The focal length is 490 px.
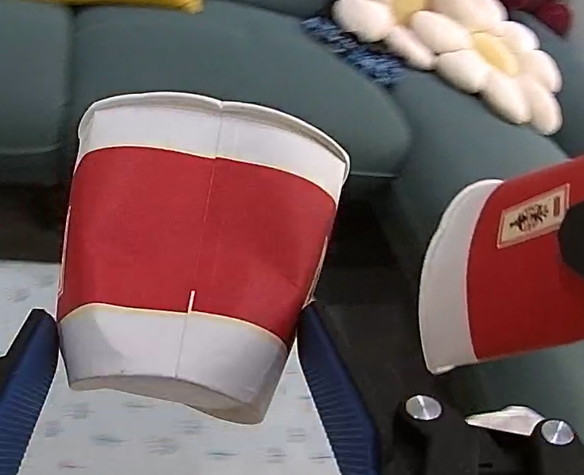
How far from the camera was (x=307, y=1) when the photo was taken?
1.233 metres

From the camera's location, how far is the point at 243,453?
1.333 feet

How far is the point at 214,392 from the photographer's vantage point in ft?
0.331

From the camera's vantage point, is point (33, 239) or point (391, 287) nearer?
point (33, 239)

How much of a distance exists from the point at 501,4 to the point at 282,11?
2.986 ft

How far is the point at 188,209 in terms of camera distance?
0.119 metres

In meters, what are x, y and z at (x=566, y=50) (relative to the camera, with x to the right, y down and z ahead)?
(1.030, -0.611, 1.474)

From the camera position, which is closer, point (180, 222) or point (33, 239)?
point (180, 222)

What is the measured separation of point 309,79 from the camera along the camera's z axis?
0.975 m

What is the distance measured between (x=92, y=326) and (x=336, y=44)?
3.681ft

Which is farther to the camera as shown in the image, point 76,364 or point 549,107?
point 549,107

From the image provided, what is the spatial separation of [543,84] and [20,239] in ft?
4.868

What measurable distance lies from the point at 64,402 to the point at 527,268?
0.375 m

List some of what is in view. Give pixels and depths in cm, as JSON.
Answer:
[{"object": "upright cup", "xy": [196, 243], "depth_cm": 11.5}]

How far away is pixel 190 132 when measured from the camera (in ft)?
0.430

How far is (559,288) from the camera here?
11.4 centimetres

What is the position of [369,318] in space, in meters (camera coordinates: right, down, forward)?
(0.193, 0.196, 1.176)

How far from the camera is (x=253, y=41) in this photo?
38.43 inches
